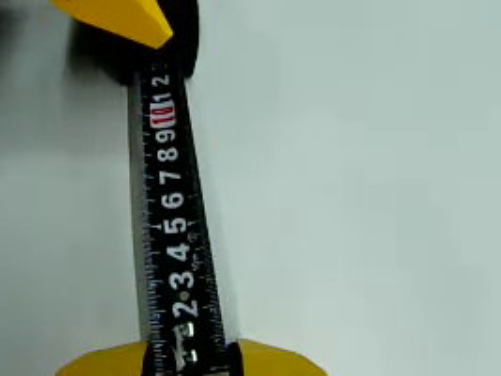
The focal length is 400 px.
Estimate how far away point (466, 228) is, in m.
0.142
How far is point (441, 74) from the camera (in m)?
0.188
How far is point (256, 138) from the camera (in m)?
0.171
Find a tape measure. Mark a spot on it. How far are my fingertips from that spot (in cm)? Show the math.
Where the fingertips would meet: pixel (204, 325), depth ~ 12.5 cm
Tape measure: pixel (184, 326), depth ~ 11.0 cm
Ahead = object depth - fingertip depth = 11.0 - 12.5 = -1.5 cm
Right of the fingertips ~ -0.6 cm
Down from the fingertips ~ -0.8 cm
Distance = sqrt(ahead**2 + right**2 + down**2) = sqrt((-1.5)**2 + (-0.6)**2 + (-0.8)**2) = 1.8 cm
